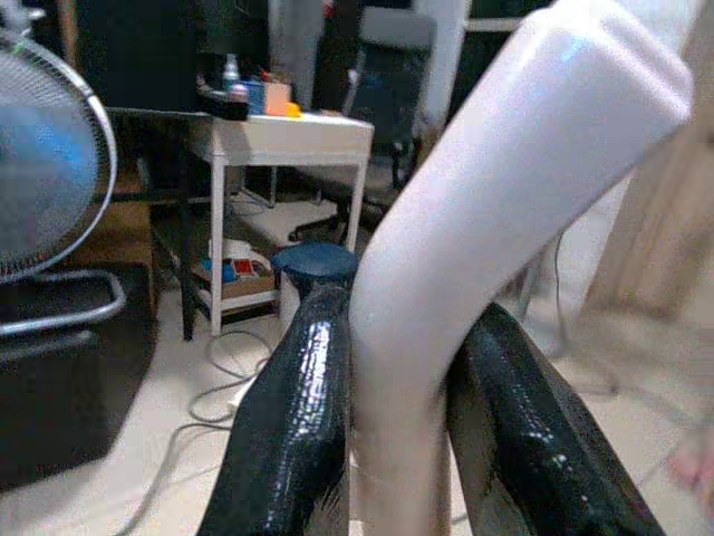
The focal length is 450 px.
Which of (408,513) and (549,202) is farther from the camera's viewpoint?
(408,513)

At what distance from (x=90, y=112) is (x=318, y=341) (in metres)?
0.938

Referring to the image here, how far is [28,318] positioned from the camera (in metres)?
0.815

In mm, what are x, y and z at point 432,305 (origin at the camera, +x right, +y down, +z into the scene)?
(11, 7, 69)

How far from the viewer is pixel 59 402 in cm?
82.8

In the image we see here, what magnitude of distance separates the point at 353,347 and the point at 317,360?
0.014m

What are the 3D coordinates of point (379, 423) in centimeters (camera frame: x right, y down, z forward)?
(0.4, 2.9, 8.0)

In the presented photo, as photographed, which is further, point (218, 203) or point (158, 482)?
point (218, 203)

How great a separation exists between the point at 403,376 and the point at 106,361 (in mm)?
961

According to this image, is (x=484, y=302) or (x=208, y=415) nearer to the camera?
(x=484, y=302)

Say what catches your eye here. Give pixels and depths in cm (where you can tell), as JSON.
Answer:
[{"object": "white table", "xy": [285, 139]}, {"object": "long handle", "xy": [491, 223], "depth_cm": 6.4}]

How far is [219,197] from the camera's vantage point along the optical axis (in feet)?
3.909

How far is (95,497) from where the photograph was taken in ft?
2.770

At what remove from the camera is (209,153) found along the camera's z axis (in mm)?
1164

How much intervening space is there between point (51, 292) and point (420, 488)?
3.377 feet

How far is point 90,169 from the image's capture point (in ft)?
2.676

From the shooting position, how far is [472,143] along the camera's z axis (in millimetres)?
65

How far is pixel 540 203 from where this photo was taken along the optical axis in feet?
0.207
